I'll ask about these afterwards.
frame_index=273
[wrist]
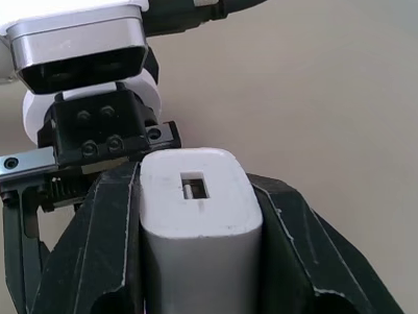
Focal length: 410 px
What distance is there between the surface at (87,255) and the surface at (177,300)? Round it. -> 2 cm
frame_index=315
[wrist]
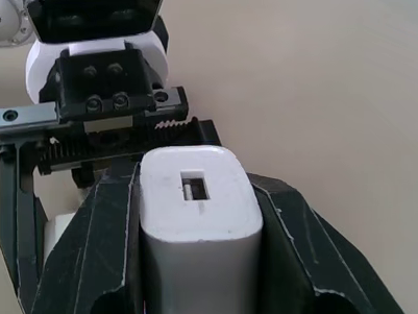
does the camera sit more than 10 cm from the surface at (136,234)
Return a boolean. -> false
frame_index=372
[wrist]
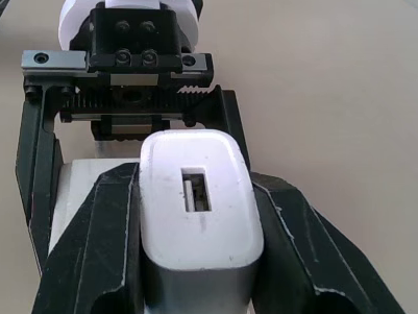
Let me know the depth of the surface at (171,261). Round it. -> 7 cm
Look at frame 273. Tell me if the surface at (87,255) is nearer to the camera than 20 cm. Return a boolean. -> true
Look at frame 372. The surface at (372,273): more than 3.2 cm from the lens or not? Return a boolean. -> true
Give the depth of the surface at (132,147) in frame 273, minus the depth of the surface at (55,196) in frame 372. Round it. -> 3 cm
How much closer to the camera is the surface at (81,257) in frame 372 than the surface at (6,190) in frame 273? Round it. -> 9 cm
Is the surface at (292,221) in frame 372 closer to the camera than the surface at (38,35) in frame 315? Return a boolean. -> true
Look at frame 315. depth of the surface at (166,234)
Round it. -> 7 cm
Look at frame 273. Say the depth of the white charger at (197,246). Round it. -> 7 cm
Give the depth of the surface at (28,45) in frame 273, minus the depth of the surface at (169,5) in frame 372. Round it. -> -7 cm
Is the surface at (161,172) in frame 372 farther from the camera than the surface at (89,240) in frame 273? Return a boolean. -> true
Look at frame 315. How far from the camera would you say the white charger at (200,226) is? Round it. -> 7 cm
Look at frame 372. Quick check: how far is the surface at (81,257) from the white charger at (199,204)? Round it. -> 3 cm
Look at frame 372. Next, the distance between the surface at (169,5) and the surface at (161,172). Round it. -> 12 cm
